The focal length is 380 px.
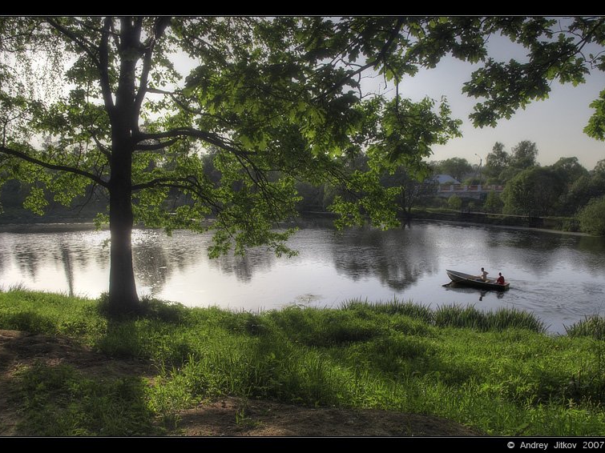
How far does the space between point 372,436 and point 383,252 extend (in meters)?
28.2

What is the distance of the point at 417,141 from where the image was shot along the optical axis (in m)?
5.41

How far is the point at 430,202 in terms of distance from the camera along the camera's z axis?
67.7 meters

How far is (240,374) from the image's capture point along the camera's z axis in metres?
5.34

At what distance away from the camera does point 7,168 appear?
1060 cm

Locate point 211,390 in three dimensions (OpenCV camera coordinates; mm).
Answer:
(-1196, 2160, 4950)

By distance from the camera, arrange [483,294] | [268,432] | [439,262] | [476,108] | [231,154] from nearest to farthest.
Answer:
[268,432] < [476,108] < [231,154] < [483,294] < [439,262]

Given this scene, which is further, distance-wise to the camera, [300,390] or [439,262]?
[439,262]

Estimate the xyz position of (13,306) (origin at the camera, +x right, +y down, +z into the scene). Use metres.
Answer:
(-7.85, 2.19, 10.31)

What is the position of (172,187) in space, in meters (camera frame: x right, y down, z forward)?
(-4.02, -1.21, 11.72)

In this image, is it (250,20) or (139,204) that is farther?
(139,204)

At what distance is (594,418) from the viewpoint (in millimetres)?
4814

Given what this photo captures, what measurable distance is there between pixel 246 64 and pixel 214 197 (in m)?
6.23

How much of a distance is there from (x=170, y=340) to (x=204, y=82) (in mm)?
4962

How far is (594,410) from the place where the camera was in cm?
544

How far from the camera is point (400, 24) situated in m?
4.84

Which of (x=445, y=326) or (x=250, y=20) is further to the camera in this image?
(x=445, y=326)

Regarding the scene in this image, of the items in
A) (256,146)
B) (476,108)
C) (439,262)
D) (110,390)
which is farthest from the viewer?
(439,262)

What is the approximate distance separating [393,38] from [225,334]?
23.0 feet

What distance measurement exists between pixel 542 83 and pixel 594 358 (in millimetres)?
6000

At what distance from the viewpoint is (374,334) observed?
1014cm

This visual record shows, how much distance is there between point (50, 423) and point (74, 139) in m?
8.96

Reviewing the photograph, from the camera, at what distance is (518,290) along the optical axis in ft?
67.0
